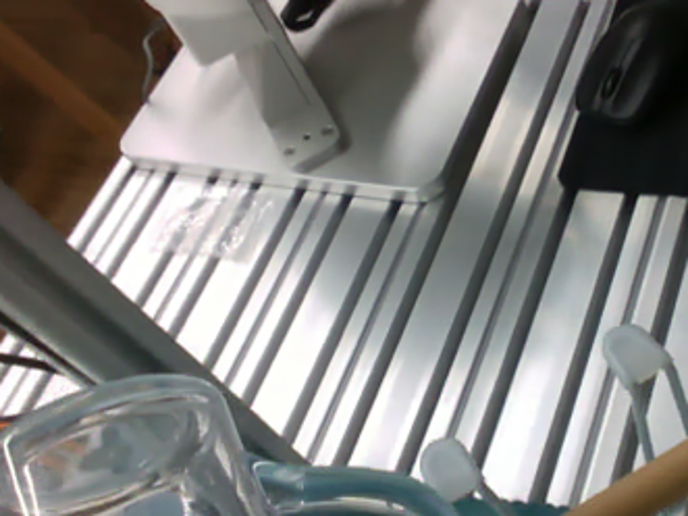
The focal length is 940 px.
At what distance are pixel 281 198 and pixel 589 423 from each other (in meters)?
0.291

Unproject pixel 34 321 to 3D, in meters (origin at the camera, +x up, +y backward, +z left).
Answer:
(-0.021, -0.329, 0.102)

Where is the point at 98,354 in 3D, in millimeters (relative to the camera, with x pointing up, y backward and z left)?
(-35, -351, 87)

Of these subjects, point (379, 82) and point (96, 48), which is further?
point (96, 48)

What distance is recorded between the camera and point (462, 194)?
0.623 meters

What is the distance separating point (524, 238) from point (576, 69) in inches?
5.68

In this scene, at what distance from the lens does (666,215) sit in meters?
0.551

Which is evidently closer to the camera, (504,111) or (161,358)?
(161,358)

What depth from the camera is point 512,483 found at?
0.490 meters

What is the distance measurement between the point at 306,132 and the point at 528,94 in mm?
160

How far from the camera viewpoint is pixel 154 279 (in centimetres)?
68.7

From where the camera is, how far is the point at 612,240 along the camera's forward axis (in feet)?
1.827

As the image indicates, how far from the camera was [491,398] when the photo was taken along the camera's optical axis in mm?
526

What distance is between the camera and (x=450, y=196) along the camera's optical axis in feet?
2.053

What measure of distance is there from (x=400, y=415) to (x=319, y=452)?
0.052m

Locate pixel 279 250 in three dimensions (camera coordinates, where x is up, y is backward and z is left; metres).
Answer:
(0.005, -0.656, 0.044)

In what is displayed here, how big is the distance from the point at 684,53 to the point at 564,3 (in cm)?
13.0

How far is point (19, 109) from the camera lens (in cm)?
237.0

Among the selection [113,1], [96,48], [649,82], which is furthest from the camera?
[96,48]

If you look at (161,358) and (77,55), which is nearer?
(161,358)

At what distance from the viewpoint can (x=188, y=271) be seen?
0.679 metres

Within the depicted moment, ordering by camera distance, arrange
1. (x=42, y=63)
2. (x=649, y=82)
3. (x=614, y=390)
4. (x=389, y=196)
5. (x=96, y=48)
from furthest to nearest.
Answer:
1. (x=96, y=48)
2. (x=42, y=63)
3. (x=389, y=196)
4. (x=649, y=82)
5. (x=614, y=390)

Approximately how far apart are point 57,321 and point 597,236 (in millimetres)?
341
